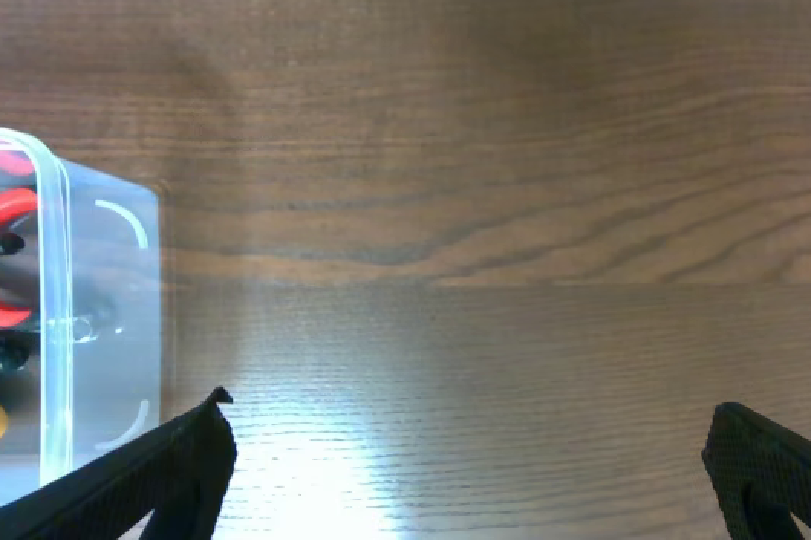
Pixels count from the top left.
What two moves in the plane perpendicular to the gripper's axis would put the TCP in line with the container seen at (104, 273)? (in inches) You'd move 8.4 inches to the left and 2.1 inches down.
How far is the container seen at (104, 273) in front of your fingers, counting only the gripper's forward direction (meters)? Approx. 0.187 meters.
